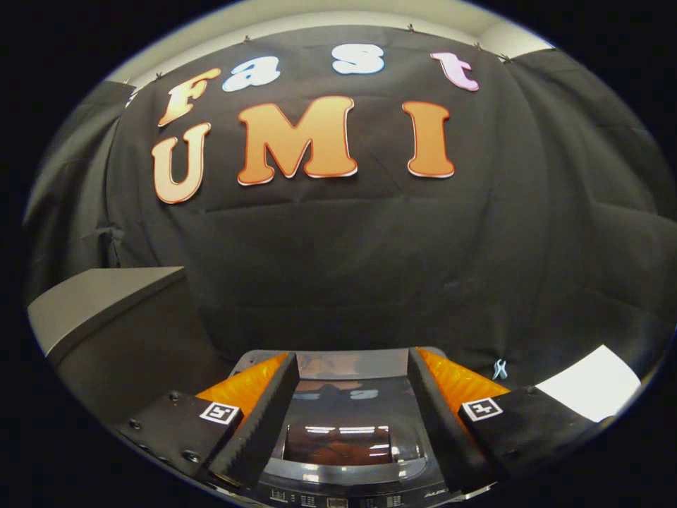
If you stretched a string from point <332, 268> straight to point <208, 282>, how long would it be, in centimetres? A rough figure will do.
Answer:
48 centimetres or so.
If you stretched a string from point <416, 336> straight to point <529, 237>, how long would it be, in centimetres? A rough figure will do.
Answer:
68 centimetres or so.
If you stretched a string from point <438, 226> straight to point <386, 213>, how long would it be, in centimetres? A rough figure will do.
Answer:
18 centimetres or so.
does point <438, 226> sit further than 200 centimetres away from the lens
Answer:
nope
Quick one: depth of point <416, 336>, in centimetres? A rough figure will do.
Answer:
The depth is 80 centimetres.
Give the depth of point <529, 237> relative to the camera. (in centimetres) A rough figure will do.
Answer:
I'd estimate 69 centimetres.
